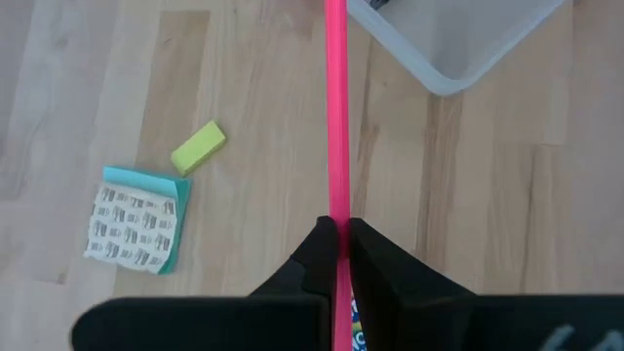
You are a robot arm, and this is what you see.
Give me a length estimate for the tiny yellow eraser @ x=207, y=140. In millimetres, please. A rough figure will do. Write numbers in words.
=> Forty-seven millimetres.
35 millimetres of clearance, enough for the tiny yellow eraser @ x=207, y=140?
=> Yes.
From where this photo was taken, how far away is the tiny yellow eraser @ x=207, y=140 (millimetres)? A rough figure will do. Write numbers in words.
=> Two hundred fifty-one millimetres.
